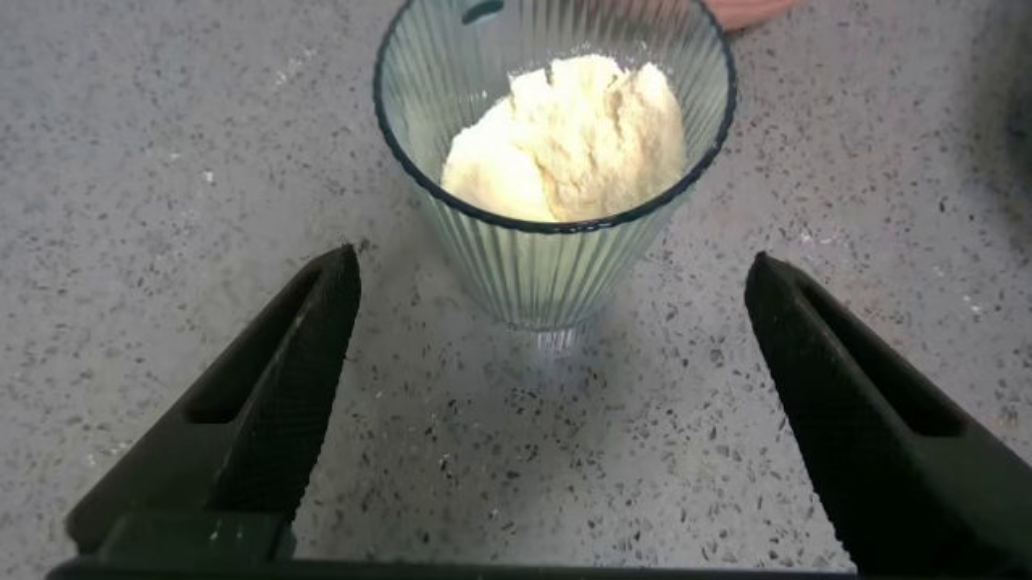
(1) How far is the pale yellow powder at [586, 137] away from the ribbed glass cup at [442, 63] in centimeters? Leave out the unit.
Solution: 4.8
